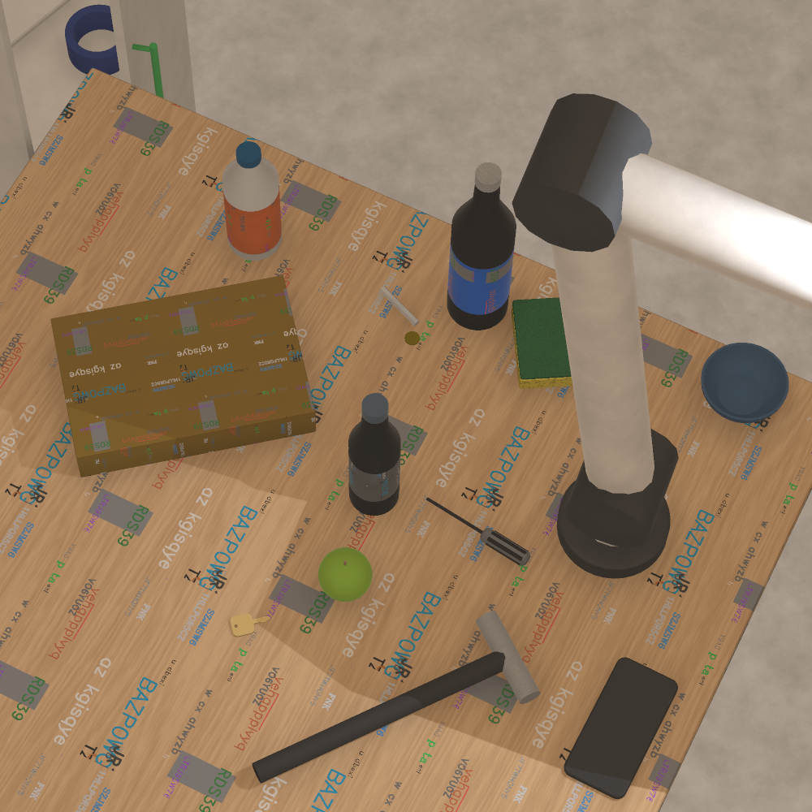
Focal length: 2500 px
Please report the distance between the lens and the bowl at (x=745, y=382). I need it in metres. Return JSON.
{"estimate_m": 3.05}
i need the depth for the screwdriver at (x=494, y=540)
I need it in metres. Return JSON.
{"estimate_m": 2.93}
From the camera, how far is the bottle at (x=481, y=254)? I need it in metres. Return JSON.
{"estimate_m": 2.91}
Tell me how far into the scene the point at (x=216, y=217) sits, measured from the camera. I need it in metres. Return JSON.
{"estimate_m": 3.15}
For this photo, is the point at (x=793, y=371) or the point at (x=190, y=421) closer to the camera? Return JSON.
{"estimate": "point at (x=190, y=421)"}
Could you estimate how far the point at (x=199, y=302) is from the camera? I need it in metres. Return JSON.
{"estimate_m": 3.03}
